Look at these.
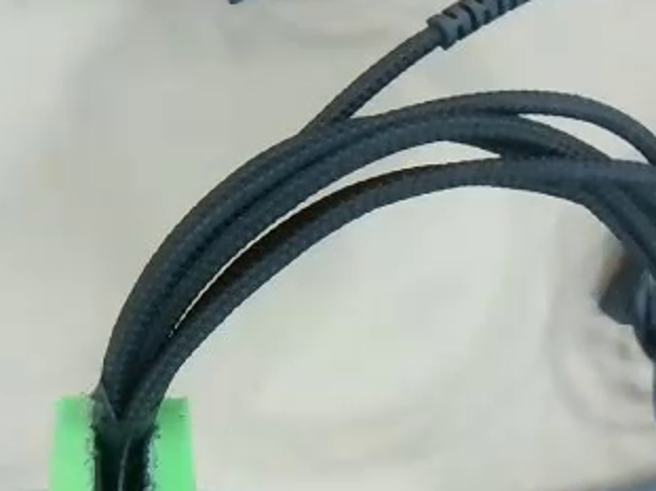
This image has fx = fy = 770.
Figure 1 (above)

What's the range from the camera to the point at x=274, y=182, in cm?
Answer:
12.8 cm or so.
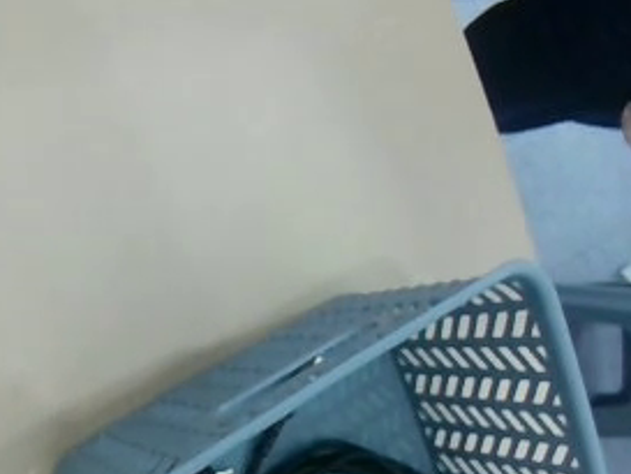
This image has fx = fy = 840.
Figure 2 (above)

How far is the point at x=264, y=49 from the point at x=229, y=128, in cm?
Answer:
About 4.3 cm, straight-line.
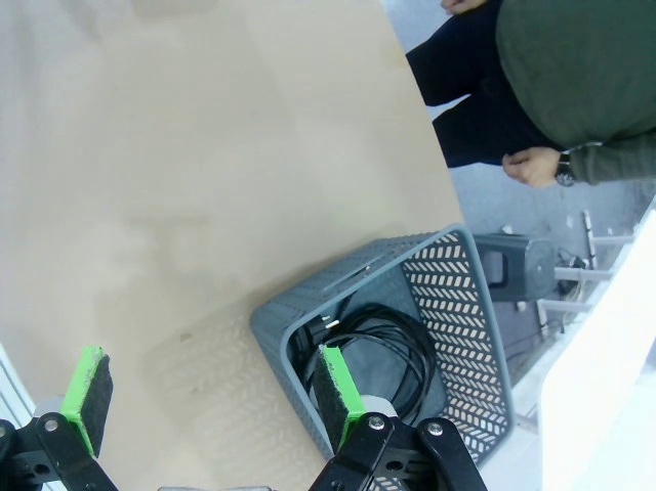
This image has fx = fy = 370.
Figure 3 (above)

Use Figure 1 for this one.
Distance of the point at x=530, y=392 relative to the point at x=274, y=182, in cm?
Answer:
Somewhere around 16.8 cm.
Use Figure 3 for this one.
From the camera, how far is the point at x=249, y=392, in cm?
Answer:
About 37.6 cm from the camera.
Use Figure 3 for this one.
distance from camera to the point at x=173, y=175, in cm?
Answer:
That's 38.3 cm.
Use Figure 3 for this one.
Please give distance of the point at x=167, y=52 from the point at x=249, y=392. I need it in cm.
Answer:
Close to 41.5 cm.
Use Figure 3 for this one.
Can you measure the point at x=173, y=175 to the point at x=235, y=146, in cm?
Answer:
My estimate is 7.7 cm.
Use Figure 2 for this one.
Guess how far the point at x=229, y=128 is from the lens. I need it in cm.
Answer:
About 39.0 cm from the camera.
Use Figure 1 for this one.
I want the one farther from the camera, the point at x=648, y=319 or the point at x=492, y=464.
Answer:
The point at x=492, y=464 is more distant.
